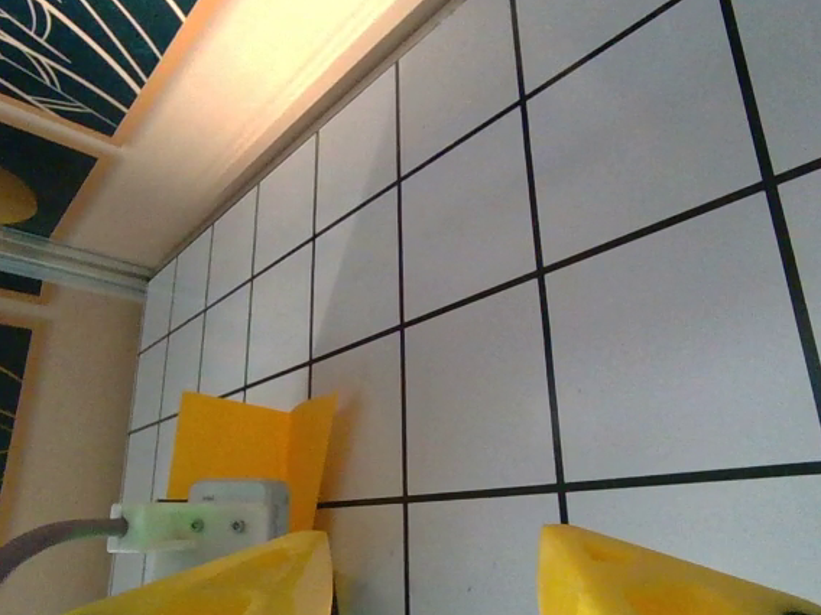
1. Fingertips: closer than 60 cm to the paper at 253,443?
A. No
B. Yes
B. Yes
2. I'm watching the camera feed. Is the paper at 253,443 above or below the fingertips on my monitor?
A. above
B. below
A. above
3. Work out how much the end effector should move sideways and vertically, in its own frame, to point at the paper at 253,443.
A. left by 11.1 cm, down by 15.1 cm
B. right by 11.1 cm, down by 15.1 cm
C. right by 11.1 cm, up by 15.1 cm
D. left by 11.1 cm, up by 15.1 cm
A. left by 11.1 cm, down by 15.1 cm
